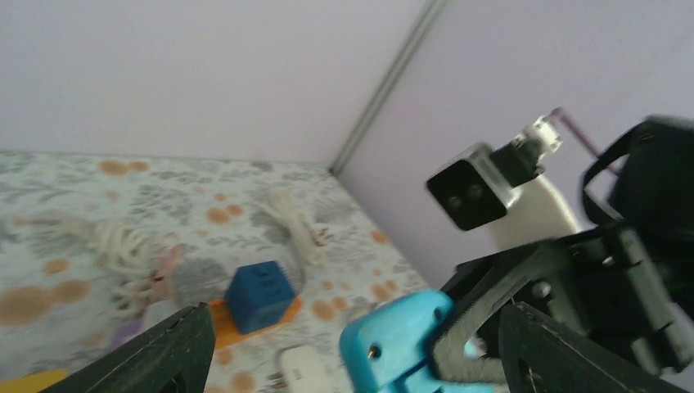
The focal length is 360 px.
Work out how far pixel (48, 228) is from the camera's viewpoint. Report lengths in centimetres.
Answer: 43.6
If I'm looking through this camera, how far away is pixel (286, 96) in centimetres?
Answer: 72.5
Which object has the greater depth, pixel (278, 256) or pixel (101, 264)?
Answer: pixel (278, 256)
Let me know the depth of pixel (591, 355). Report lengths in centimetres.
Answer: 6.2
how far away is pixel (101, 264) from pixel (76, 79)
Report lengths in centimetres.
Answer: 26.1
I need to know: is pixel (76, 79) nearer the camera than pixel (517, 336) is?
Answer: No.
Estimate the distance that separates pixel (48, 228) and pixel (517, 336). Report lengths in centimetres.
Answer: 54.4
